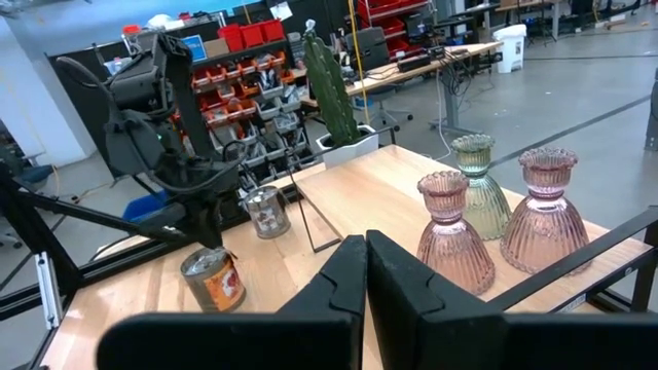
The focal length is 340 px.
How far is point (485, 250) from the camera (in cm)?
28.5
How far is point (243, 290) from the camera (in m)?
0.564
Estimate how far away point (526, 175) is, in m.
0.271
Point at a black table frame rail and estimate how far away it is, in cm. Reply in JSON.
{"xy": [19, 201], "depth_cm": 61.9}
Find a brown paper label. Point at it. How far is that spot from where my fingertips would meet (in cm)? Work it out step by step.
Where the fingertips would meet: at (364, 244), depth ≈ 10.9 cm
Brown paper label: at (224, 287), depth ≈ 52.2 cm
Forward = object depth - fingertip depth = 52.2 - 10.9 = 41.3 cm
Right of the fingertips ≈ -17.8 cm
Down from the fingertips ≈ 13.8 cm
Straight-line distance = sqrt(forward^2 + right^2 + down^2) = sqrt(41.3^2 + (-17.8)^2 + 13.8^2) = 47.0 cm
